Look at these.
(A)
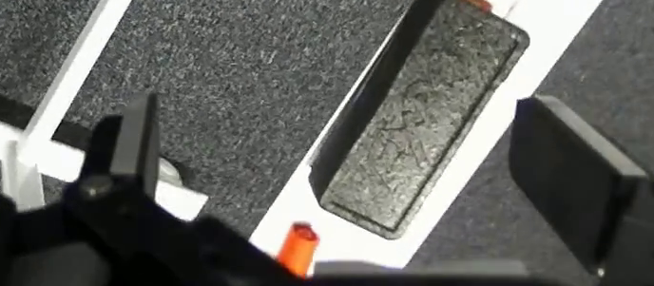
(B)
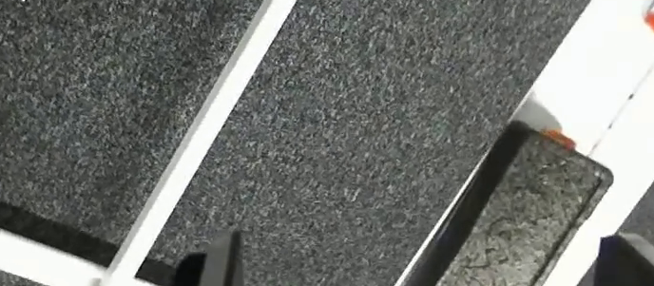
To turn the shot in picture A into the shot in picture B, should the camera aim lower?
No.
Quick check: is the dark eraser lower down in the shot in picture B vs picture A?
Yes.
